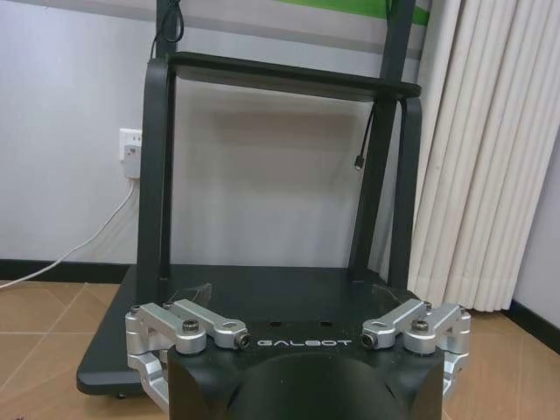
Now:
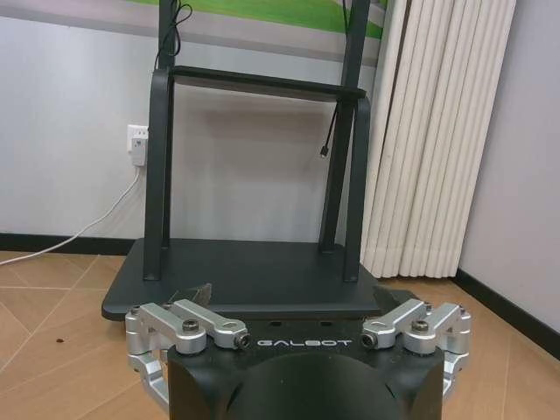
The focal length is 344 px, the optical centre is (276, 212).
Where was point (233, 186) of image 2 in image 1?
[246, 202]
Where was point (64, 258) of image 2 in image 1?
[43, 288]
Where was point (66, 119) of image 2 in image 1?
[44, 122]
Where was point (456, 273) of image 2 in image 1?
[510, 305]
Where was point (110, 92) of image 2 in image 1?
[98, 89]
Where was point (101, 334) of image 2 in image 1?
[77, 408]
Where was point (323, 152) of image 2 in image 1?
[358, 163]
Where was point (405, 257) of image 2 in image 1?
[451, 288]
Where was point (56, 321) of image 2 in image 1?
[19, 386]
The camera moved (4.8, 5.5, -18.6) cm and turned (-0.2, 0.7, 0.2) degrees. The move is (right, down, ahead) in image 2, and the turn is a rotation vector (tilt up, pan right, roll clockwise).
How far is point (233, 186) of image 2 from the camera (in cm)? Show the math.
Match in image 1: (246, 202)
Lens distortion: small
With the camera's turn undone = (246, 202) rotated by (0.2, -0.7, -0.2) degrees = (242, 201)
Disparity in y = 201 - 186 = 15 px
Pixels from centre = 201 - 212 = -11 px
Depth = (focal length * move down - pixels from centre * move ahead) / disparity = (344 * 5.5 - (-11) * (-18.6)) / 15 = (1892 - 204.6) / 15 = 1687.4 / 15 = 112.5 cm
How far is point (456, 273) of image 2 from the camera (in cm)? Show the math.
Match in image 1: (510, 305)
Lens distortion: small
With the camera's turn undone = (510, 305) rotated by (0.2, -0.7, -0.2) degrees = (504, 302)
Disparity in x = 504 - 456 = 48 px
Pixels from centre = 504 - 276 = 228 px
Depth = (focal length * move right - pixels from centre * move ahead) / disparity = (344 * 4.8 - 228 * (-18.6)) / 48 = (1651.2 - (-4240.8)) / 48 = 5892 / 48 = 122.8 cm
